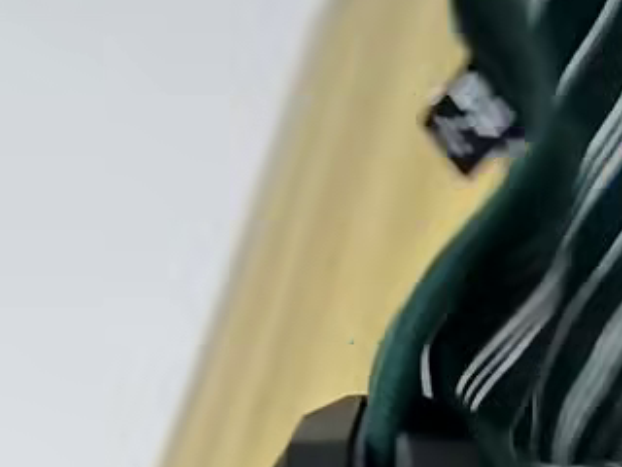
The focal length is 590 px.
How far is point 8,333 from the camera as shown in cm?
64.4

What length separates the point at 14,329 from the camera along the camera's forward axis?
2.124ft

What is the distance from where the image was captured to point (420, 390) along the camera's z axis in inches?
3.07

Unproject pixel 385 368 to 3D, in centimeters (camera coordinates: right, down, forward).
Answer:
(1.0, 1.9, 7.9)

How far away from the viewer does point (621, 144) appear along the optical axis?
118mm

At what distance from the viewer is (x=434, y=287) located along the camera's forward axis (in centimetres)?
8.3

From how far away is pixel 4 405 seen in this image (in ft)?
2.041

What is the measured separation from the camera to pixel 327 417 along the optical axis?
78 mm

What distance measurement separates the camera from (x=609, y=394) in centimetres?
13.0

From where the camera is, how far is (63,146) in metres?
0.730
